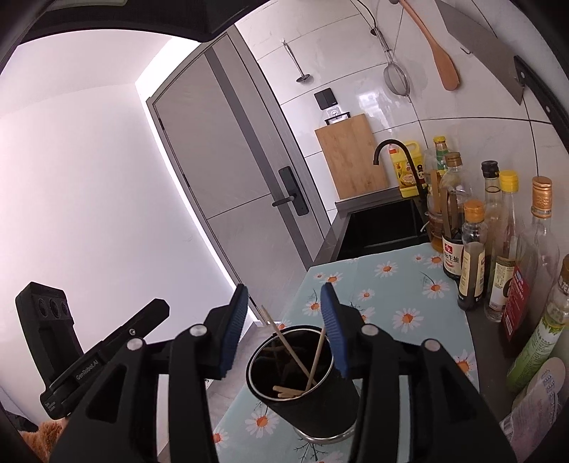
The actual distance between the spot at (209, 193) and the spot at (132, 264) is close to 71 centimeters.
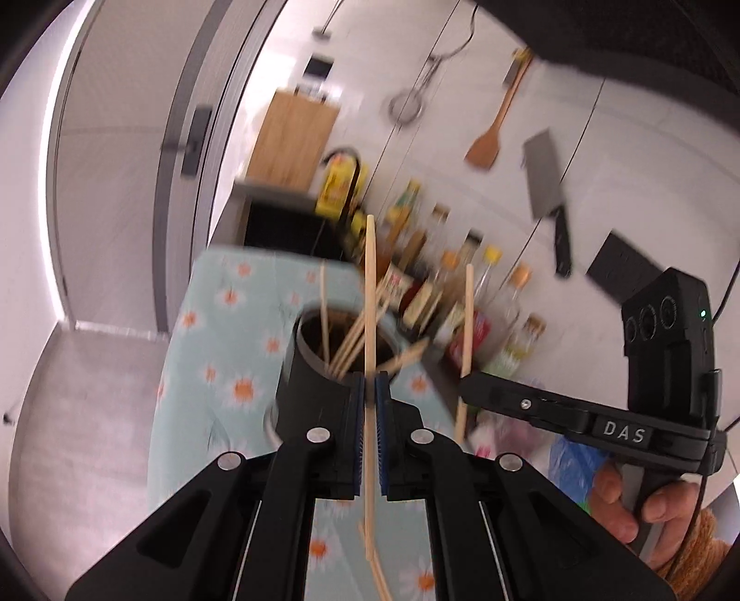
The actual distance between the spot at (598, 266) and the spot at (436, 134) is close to 63 centimeters.
